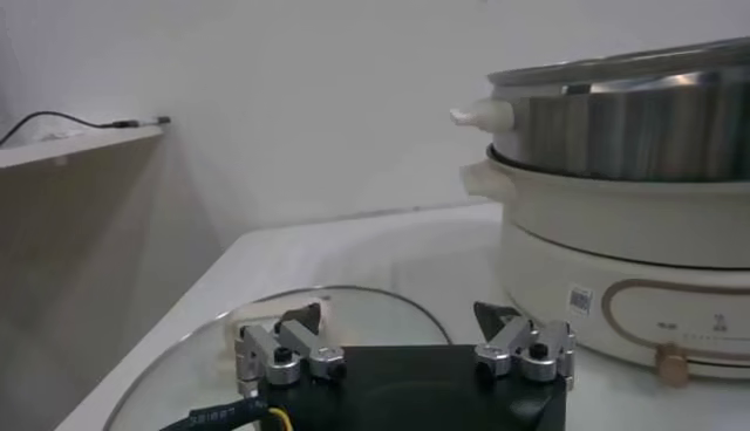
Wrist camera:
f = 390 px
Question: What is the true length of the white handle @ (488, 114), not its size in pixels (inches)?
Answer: 2.0 inches

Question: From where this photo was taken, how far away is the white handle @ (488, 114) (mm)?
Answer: 310 millimetres

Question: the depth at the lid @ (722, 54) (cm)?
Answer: 19.5 centimetres

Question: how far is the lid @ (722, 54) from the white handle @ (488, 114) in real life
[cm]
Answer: 14.4 centimetres

